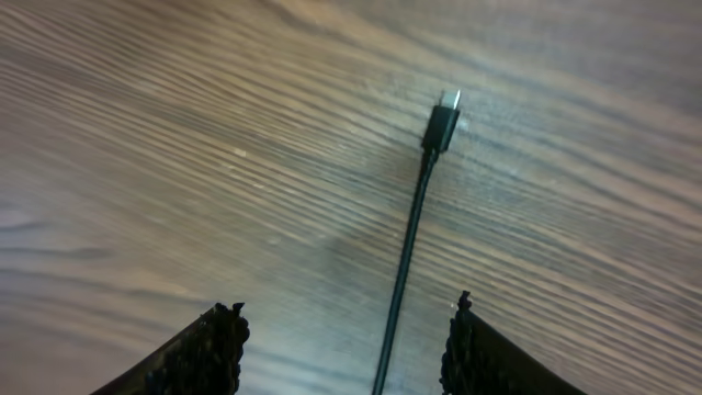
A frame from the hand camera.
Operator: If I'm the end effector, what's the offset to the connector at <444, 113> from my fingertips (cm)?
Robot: right: 4.4 cm / up: 3.8 cm / forward: 9.1 cm
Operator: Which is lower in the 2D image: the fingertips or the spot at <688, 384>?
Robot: the spot at <688, 384>
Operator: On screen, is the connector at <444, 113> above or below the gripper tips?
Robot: above
